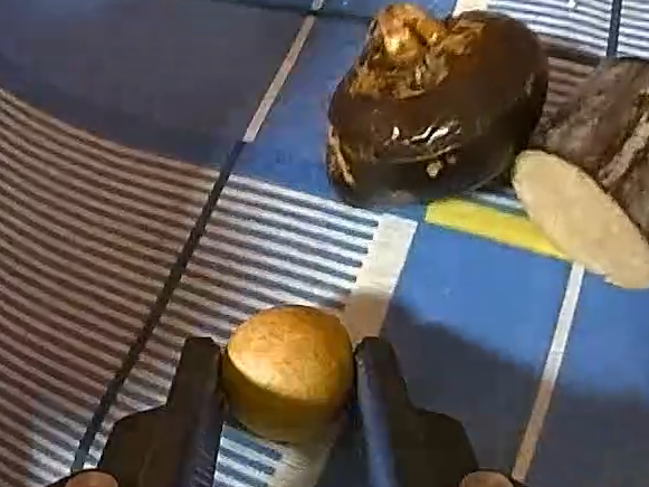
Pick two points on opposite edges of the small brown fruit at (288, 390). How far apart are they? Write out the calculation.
Physical span ≈ 2.4 cm
Edge pixels: (288, 306), (288, 445)
Apparent span = 445 − 306 = 139 px
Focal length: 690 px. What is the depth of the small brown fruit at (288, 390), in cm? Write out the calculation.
Distance = focal length × physical span ÷ apparent span = 690 × 2.4 ÷ 139 = 11.9 cm
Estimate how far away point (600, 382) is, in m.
0.11
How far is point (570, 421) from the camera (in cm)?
11.1
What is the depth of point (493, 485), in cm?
7.8
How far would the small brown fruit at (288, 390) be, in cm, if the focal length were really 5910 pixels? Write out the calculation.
Distance = focal length × physical span ÷ apparent span = 5910 × 2.4 ÷ 139 = 102.0 cm
